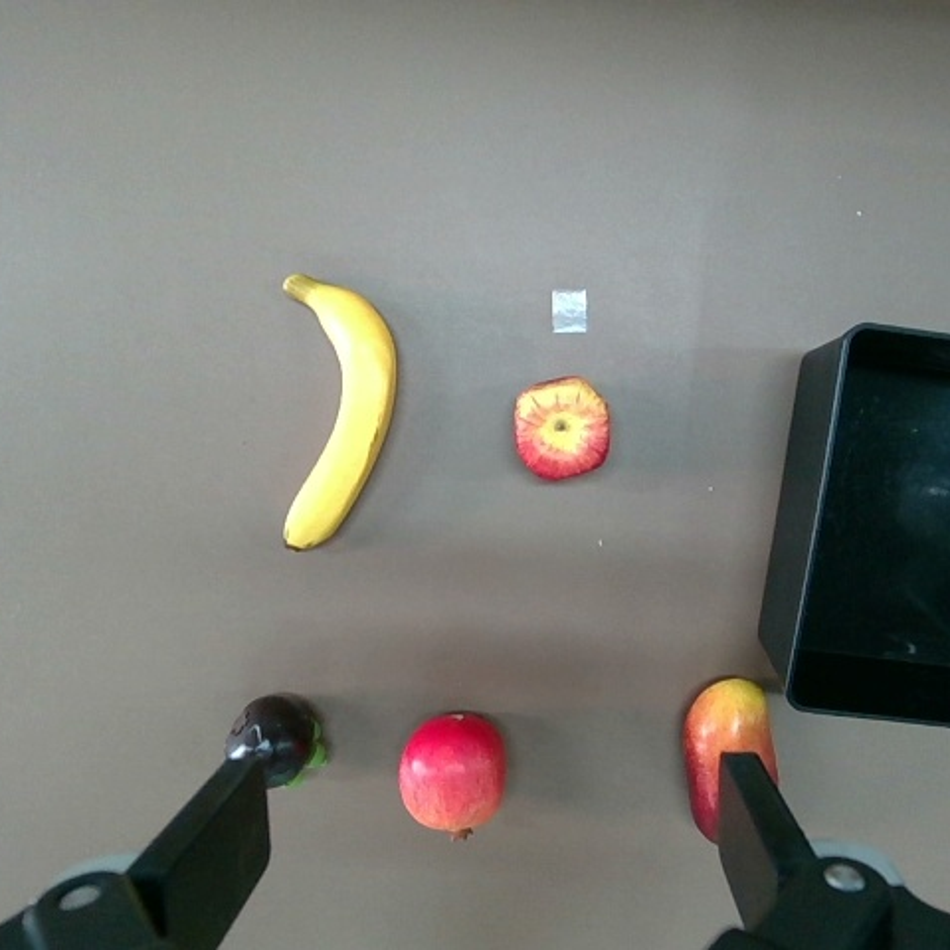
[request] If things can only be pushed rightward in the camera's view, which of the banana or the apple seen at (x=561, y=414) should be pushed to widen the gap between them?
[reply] the apple
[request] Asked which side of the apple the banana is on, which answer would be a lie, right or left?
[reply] right
